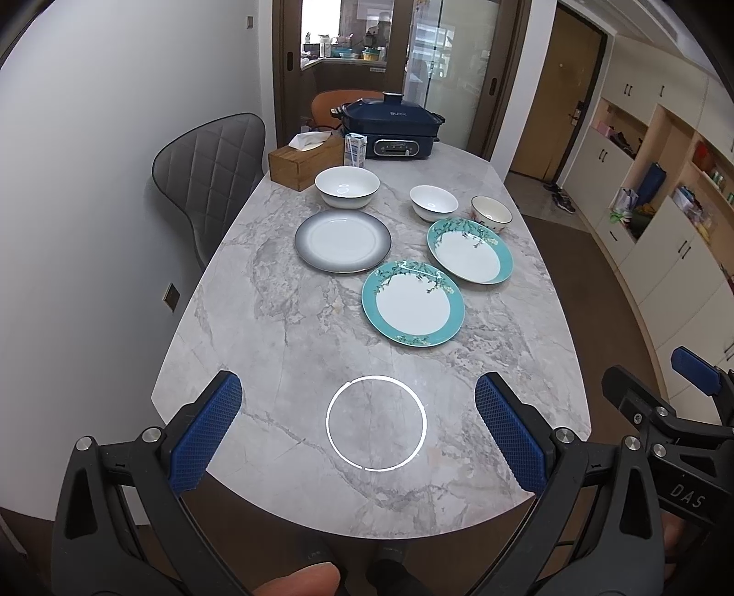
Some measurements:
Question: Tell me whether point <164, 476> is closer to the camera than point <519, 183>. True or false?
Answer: True.

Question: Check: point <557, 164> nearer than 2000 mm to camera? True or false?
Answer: False.

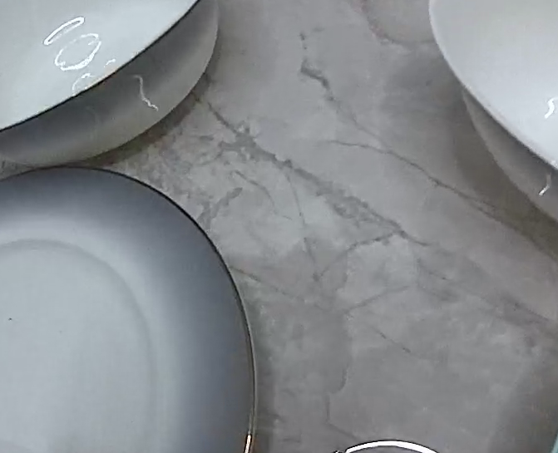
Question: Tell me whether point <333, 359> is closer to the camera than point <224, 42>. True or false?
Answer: True.

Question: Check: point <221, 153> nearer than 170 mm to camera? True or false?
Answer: False.

